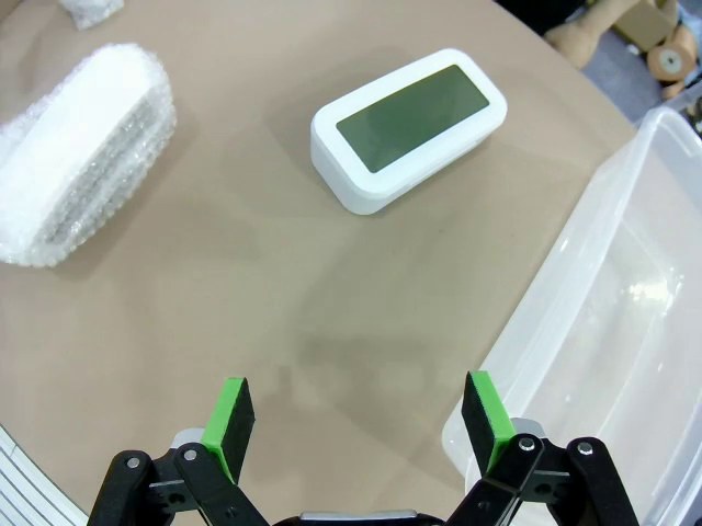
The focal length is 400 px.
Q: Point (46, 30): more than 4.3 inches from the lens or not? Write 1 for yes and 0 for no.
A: 1
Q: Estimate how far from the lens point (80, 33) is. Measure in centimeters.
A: Somewhere near 26.4 centimeters.
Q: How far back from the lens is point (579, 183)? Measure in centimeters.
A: Approximately 31.4 centimeters.
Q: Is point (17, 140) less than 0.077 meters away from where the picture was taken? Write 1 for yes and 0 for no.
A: 0
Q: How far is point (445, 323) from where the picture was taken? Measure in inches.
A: 10.9 inches, roughly.
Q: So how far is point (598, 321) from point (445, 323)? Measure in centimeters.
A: I get 14.7 centimeters.
